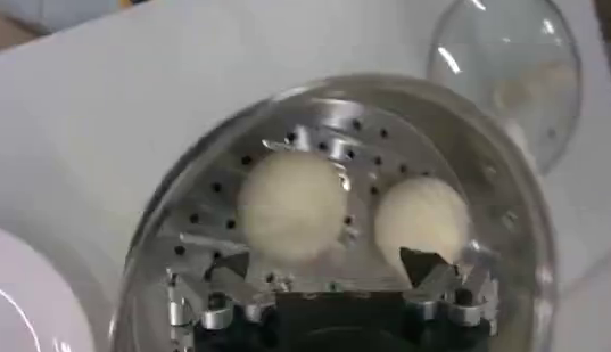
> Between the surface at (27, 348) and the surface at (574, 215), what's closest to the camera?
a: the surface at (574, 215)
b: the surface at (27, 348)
b
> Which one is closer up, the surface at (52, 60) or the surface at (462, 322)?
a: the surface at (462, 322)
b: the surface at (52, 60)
a
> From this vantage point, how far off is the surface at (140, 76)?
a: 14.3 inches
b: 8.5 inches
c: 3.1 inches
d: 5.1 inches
a
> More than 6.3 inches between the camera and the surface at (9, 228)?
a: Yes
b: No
a
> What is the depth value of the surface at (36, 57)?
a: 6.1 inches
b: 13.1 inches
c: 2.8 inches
b
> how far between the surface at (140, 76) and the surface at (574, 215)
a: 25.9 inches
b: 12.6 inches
a
